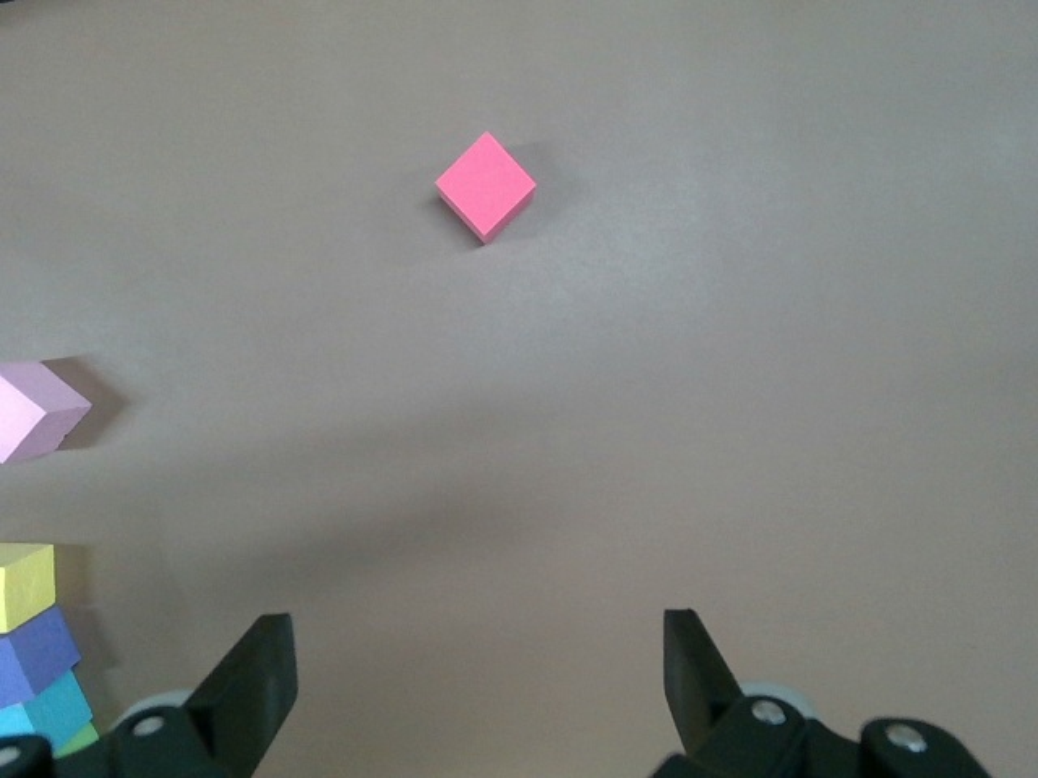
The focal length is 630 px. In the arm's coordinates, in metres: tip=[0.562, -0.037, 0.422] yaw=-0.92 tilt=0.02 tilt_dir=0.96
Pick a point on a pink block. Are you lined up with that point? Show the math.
Pink block: at (484, 187)
Spot straight below the gripper: (510, 412)
Error right in the picture ≈ -0.018 m
Error up in the picture ≈ 0.192 m
Picture right, in the arm's axes = (cos(yaw), sin(yaw)) = (cos(-0.92), sin(-0.92)) = (0.606, -0.796)
Picture up, in the arm's axes = (-sin(yaw), cos(yaw)) = (0.796, 0.606)
Move = error right × picture right + error up × picture up = -0.018 × (0.606, -0.796) + 0.192 × (0.796, 0.606) = (0.142, 0.131) m
Target = tip + move = (0.562, -0.037) + (0.142, 0.131) = (0.704, 0.094) m
Length of the move = √(0.142² + 0.131²) = 0.193 m
Lined up (within 0.02 m)? 0.193 ≥ 0.02, so no
